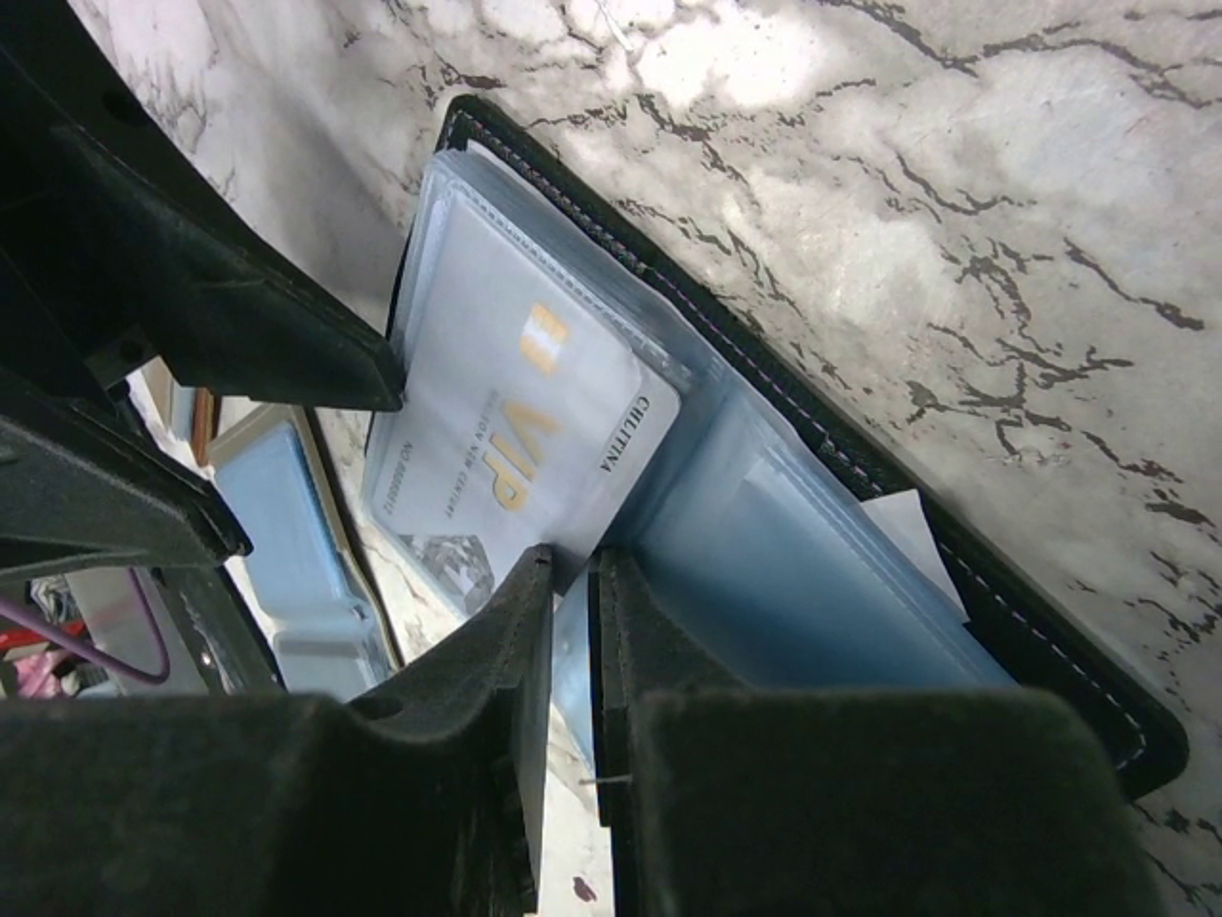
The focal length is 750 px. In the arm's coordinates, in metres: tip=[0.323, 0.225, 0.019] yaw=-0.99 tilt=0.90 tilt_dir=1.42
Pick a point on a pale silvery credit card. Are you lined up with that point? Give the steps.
Pale silvery credit card: pixel (524, 438)
Where the gripper would land if it went straight down: (587, 561)
Offset right in the image ~ -0.005 m
Offset up in the image ~ 0.026 m
Image right, in the arm's axes = (cos(yaw), sin(yaw)) = (cos(-0.99), sin(-0.99)) = (0.549, -0.836)
Image up, in the arm's axes = (-sin(yaw), cos(yaw)) = (0.836, 0.549)
Move = offset right * image right + offset up * image up = -0.005 * (0.549, -0.836) + 0.026 * (0.836, 0.549) = (0.019, 0.018) m
New position = tip + move = (0.323, 0.225) + (0.019, 0.018) = (0.342, 0.243) m
Distance to move = sqrt(0.019**2 + 0.018**2) = 0.026 m
Lined up (within 0.02 m)? 0.026 >= 0.02, so no
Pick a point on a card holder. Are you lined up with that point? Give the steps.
Card holder: pixel (732, 574)
Where the gripper would land if it went straight down: (587, 561)
Offset right in the image ~ 0.036 m
Offset up in the image ~ 0.009 m
Image right, in the arm's axes = (cos(yaw), sin(yaw)) = (cos(-0.99), sin(-0.99)) = (0.549, -0.836)
Image up, in the arm's axes = (-sin(yaw), cos(yaw)) = (0.836, 0.549)
Move = offset right * image right + offset up * image up = 0.036 * (0.549, -0.836) + 0.009 * (0.836, 0.549) = (0.027, -0.025) m
New position = tip + move = (0.323, 0.225) + (0.027, -0.025) = (0.350, 0.200) m
Distance to move = sqrt(0.027**2 + (-0.025)**2) = 0.037 m
Lined up (within 0.02 m)? 0.037 >= 0.02, so no
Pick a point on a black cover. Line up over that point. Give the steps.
Black cover: pixel (1033, 639)
Where the gripper would land if it went straight down: (587, 561)
Offset right in the image ~ 0.080 m
Offset up in the image ~ 0.013 m (as if seen from straight overhead; perspective puts the point's pixel below the landing spot)
Image right, in the arm's axes = (cos(yaw), sin(yaw)) = (cos(-0.99), sin(-0.99)) = (0.549, -0.836)
Image up, in the arm's axes = (-sin(yaw), cos(yaw)) = (0.836, 0.549)
Move = offset right * image right + offset up * image up = 0.080 * (0.549, -0.836) + 0.013 * (0.836, 0.549) = (0.055, -0.060) m
New position = tip + move = (0.323, 0.225) + (0.055, -0.060) = (0.378, 0.165) m
Distance to move = sqrt(0.055**2 + (-0.060)**2) = 0.081 m
Already lined up (within 0.02 m)? 0.081 >= 0.02, so no
